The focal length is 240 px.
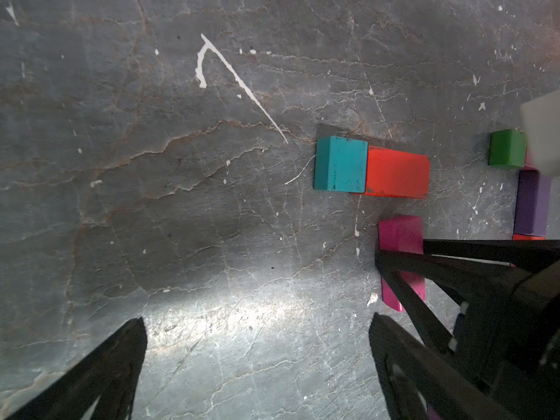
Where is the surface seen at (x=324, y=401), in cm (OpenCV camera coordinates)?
(3.1, 12.6, 17.3)

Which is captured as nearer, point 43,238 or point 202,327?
point 43,238

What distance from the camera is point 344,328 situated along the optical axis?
0.579 ft

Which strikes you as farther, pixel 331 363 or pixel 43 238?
pixel 331 363

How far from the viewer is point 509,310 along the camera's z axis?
107 mm

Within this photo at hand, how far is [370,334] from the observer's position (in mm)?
104

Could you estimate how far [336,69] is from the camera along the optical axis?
0.506 ft

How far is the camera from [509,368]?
11.3 centimetres

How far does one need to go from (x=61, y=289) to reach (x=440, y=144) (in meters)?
0.271

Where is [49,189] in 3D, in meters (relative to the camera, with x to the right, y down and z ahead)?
(-0.100, -0.008, 0.092)

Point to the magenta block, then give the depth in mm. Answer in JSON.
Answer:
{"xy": [399, 236], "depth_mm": 175}

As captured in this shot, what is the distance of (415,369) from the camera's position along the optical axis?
0.252 ft

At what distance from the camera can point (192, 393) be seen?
129mm

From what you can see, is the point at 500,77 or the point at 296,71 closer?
the point at 296,71

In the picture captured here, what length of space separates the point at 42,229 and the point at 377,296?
0.682 feet

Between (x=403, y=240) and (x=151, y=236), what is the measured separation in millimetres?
164

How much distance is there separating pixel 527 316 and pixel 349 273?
85mm

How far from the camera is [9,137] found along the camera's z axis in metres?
0.085
